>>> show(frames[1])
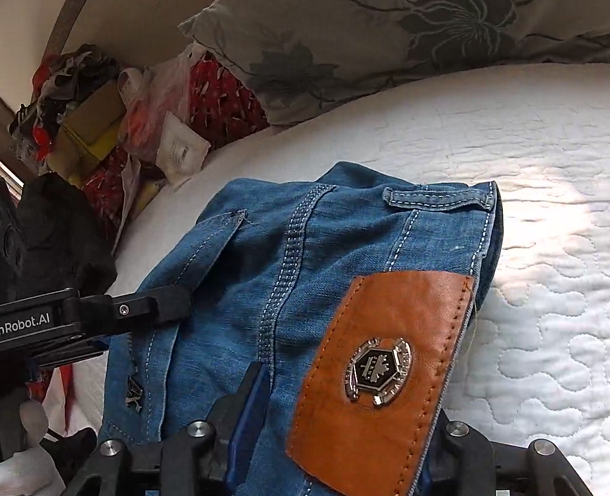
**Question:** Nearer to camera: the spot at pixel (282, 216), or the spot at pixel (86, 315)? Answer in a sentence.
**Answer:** Of the spot at pixel (282, 216) and the spot at pixel (86, 315), the shallower in depth is the spot at pixel (86, 315).

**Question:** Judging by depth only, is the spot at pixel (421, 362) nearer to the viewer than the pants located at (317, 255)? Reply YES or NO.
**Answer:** YES

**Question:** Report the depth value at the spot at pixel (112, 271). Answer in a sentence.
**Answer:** From where the picture was taken, the spot at pixel (112, 271) is about 58.6 cm away.

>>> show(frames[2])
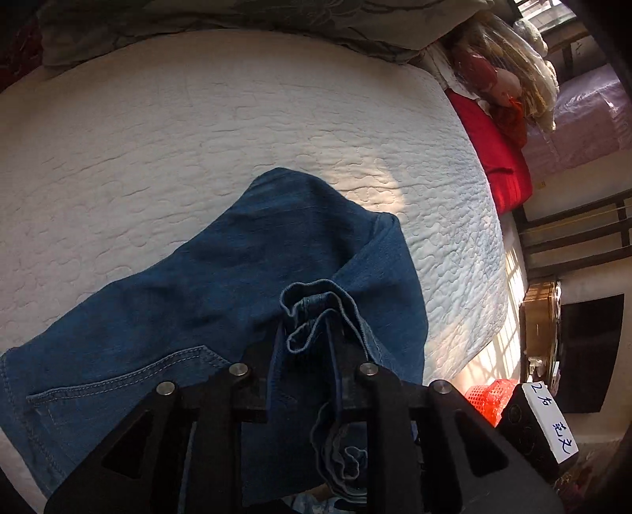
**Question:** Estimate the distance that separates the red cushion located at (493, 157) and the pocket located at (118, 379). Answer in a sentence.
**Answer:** Going straight from the red cushion located at (493, 157) to the pocket located at (118, 379) covers 85.9 cm.

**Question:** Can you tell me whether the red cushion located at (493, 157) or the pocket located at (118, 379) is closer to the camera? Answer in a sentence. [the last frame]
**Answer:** When the red cushion located at (493, 157) and the pocket located at (118, 379) are compared by distance to the camera, the closer is the pocket.

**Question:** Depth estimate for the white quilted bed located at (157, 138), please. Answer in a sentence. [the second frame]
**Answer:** The camera is separated from the white quilted bed located at (157, 138) by 15.8 cm.

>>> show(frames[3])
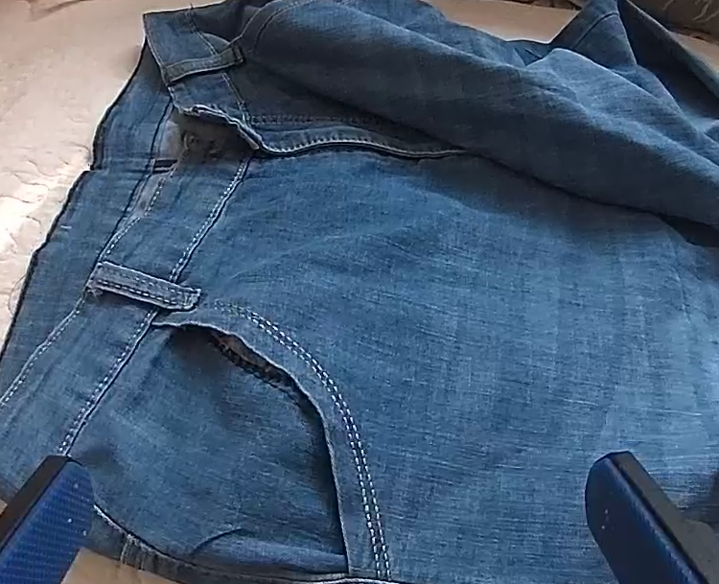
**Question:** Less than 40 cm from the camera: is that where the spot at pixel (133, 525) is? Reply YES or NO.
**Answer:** YES

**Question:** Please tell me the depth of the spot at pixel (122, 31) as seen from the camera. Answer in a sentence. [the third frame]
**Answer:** The spot at pixel (122, 31) appears at a camera distance of 44.5 cm.

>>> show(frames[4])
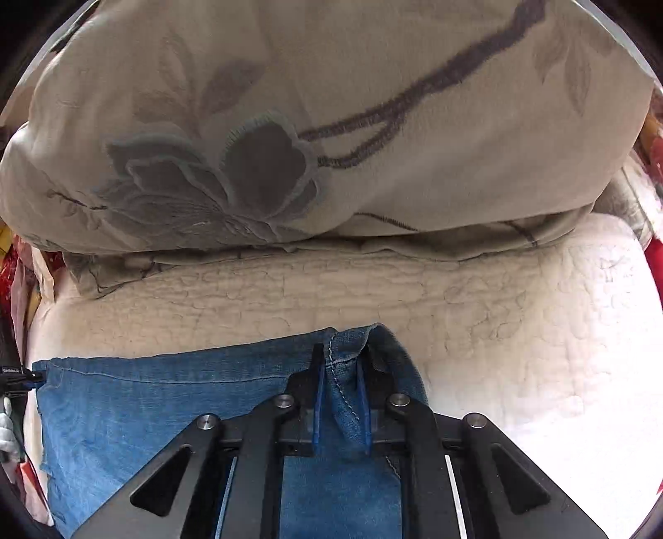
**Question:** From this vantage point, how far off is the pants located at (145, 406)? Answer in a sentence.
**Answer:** The pants located at (145, 406) have a depth from the camera of 13.6 cm.

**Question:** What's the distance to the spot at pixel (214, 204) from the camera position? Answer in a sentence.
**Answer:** Measured from the camera, the spot at pixel (214, 204) is 13.0 cm away.

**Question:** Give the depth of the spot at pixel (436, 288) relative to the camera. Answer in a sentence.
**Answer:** Relative to the camera, the spot at pixel (436, 288) sits at a depth of 14.5 cm.

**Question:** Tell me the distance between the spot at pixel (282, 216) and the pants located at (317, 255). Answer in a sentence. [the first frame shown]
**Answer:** The direct distance between the spot at pixel (282, 216) and the pants located at (317, 255) works out to 3.2 cm.

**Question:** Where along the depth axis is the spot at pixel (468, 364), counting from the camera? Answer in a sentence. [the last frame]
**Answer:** The estimated depth of the spot at pixel (468, 364) from the camera is 12.0 cm.

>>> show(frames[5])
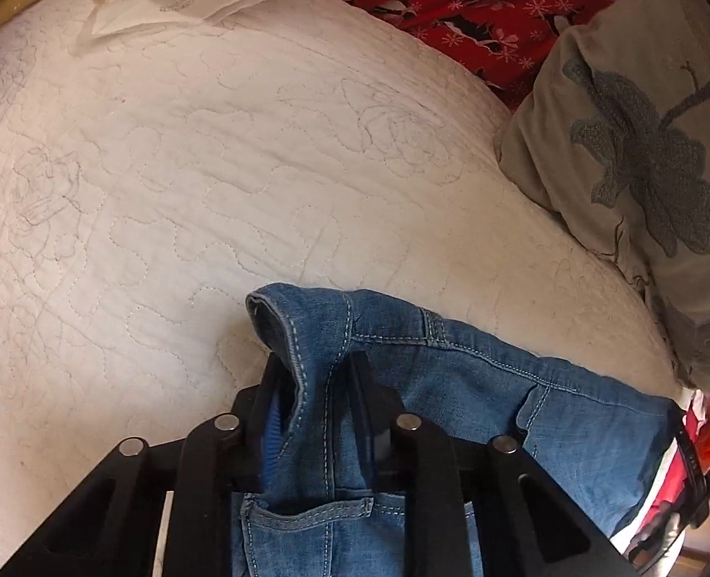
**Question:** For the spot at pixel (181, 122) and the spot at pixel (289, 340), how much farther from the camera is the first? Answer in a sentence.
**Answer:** The distance from the camera to the spot at pixel (181, 122) exceeds that to the spot at pixel (289, 340) by 2.0 cm.

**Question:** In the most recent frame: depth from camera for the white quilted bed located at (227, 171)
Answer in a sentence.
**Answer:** The camera is separated from the white quilted bed located at (227, 171) by 12.8 cm.

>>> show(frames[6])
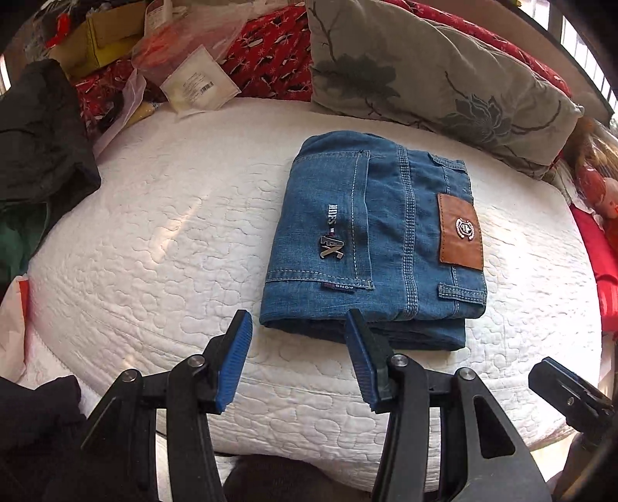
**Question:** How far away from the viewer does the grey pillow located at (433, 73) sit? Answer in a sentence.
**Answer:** The grey pillow located at (433, 73) appears at a camera distance of 28.3 cm.

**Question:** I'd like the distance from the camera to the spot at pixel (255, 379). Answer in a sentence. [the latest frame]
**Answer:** The scene depth at the spot at pixel (255, 379) is 17.9 cm.

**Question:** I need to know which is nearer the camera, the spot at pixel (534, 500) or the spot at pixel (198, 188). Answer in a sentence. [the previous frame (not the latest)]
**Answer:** Of the two, the spot at pixel (534, 500) and the spot at pixel (198, 188), the one nearest the camera is the spot at pixel (534, 500).

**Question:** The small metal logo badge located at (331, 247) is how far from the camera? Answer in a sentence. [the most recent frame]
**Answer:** From where the picture was taken, the small metal logo badge located at (331, 247) is about 18.7 cm away.

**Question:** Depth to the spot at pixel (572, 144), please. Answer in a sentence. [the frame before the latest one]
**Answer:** Relative to the camera, the spot at pixel (572, 144) sits at a depth of 15.2 cm.

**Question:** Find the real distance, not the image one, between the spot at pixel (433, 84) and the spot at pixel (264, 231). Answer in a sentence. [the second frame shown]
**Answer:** The 3D distance between the spot at pixel (433, 84) and the spot at pixel (264, 231) comes to 58.5 cm.

